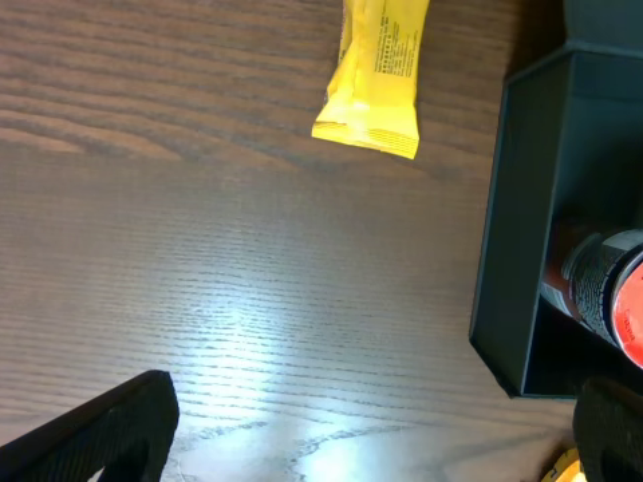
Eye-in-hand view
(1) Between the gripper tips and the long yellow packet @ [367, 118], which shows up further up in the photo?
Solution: The long yellow packet @ [367, 118] is further up in the photo.
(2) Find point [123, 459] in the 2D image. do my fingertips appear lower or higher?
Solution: The fingertips are higher in the 2D image.
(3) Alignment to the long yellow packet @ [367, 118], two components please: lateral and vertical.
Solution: Shift 0.1 inches to the left and 1.0 inches up.
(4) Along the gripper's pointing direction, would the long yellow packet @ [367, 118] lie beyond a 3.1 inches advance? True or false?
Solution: True.
